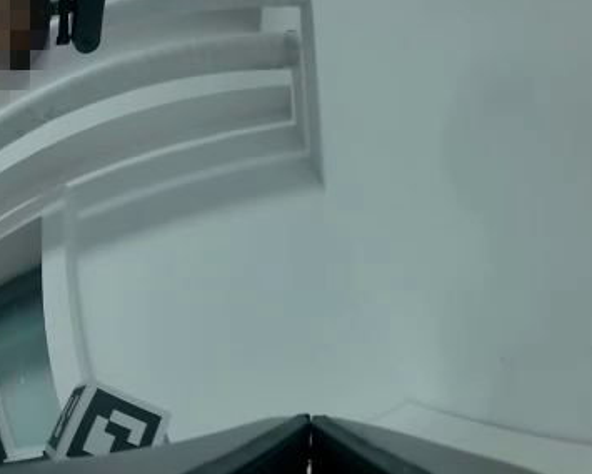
**Please verify whether the lens is less than 40 centimetres from the white railing at (160, 97). (yes/no)**
no

**How far is point (482, 87) from me, looking through this camera?**
roughly 30.8 centimetres

**How far away from the viewer does point (232, 184) sit?**
roughly 91.0 centimetres

**What's the as-the-crow-flies distance from point (449, 207) to the white railing at (160, 97)?**
roughly 99.6 centimetres

**Which is farther from the spot the photo was taken from, point (190, 383) or point (449, 207)?**
point (190, 383)

